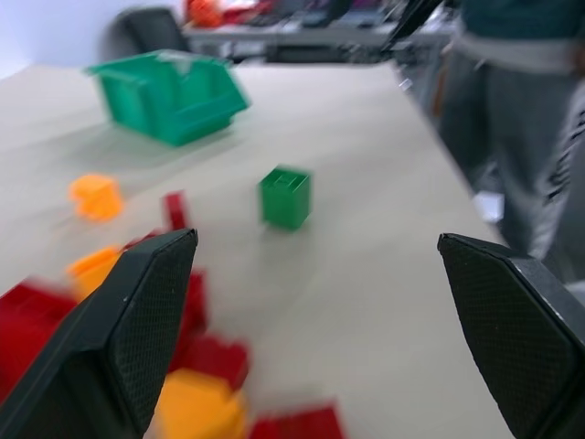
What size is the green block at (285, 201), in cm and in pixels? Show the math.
Actual size ≈ 5.0 cm
Endpoints: (285, 168), (285, 228)
Size in the image = 228 - 168 = 60 px
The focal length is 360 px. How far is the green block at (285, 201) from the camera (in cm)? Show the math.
Depth = focal length * actual size / size in the image = 360 * 5.0 / 60 = 30.0 cm
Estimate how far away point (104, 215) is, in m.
0.312
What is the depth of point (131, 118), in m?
0.472
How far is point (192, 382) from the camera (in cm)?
15.0
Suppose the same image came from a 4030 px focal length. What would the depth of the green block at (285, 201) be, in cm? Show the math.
Depth = focal length * actual size / size in the image = 4030 * 5.0 / 60 = 335.8 cm
